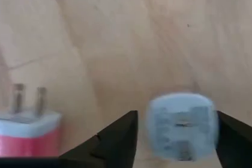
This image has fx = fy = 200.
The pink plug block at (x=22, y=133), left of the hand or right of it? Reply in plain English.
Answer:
To grasp the pink plug block at (x=22, y=133), the jaws have to slide left.
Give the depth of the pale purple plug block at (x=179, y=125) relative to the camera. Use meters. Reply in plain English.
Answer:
The pale purple plug block at (x=179, y=125) has a depth from the camera of 0.088 m.
